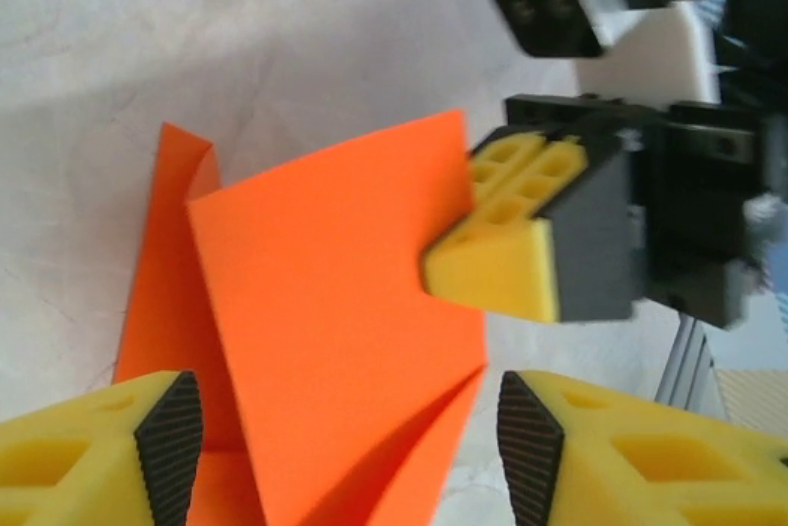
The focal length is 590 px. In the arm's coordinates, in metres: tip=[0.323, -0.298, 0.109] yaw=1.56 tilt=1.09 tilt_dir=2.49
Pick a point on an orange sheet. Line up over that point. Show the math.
Orange sheet: at (340, 375)
Where the gripper would land: (75, 396)
Offset right in the picture: about 0.051 m
Offset up in the picture: about 0.006 m
Picture right, in the arm's axes = (cos(yaw), sin(yaw)) = (cos(1.56), sin(1.56)) = (0.011, 1.000)
Picture up, in the arm's axes = (-sin(yaw), cos(yaw)) = (-1.000, 0.011)
Move = offset right * picture right + offset up * picture up = 0.051 * (0.011, 1.000) + 0.006 * (-1.000, 0.011) = (-0.005, 0.051) m
New position = tip + move = (0.323, -0.298) + (-0.005, 0.051) = (0.318, -0.247) m
Distance to move = sqrt((-0.005)^2 + 0.051^2) = 0.051 m
Lined up already (within 0.02 m)? 0.051 >= 0.02, so no
